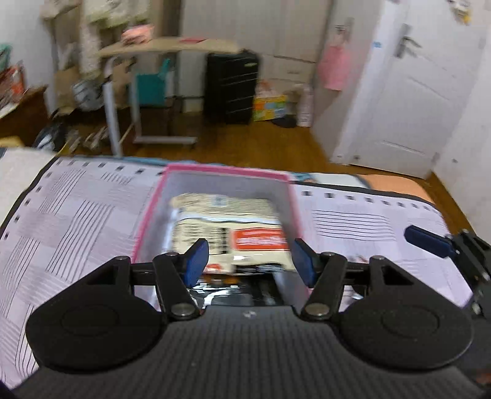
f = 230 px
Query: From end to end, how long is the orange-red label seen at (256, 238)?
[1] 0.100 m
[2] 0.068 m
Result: [2] 0.068 m
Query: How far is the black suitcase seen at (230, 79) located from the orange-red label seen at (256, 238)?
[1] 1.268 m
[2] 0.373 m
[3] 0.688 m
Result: [1] 1.268 m
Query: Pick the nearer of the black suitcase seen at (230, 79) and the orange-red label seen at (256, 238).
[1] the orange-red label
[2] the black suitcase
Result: [1] the orange-red label
